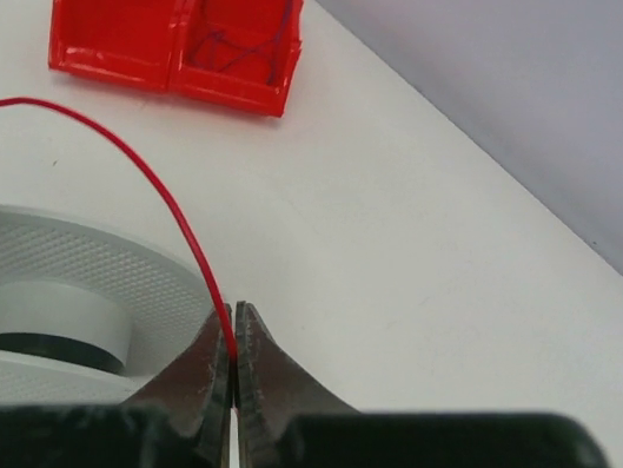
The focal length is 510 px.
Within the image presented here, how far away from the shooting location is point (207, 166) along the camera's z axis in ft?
1.63

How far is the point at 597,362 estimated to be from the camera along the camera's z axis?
1.634ft

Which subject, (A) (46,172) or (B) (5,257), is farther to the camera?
(A) (46,172)

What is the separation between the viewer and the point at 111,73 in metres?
0.49

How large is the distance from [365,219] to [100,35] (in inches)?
13.58

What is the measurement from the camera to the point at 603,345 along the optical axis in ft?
1.68

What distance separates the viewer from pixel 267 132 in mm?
549

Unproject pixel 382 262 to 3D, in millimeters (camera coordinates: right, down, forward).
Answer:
(64, 26, 494)

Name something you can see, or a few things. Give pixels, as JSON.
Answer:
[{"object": "wire arcs", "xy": [144, 165]}]

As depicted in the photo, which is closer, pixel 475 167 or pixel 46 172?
pixel 46 172

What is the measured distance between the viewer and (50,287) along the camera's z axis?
0.24 m

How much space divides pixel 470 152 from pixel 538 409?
0.30 metres

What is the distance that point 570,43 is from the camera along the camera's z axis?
1.786 ft

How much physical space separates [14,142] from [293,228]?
10.97 inches

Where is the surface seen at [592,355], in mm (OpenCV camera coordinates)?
(255, 112, 501)

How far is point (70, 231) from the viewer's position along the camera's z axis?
0.21 metres

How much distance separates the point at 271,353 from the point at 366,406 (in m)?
0.33

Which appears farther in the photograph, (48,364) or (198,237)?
(198,237)
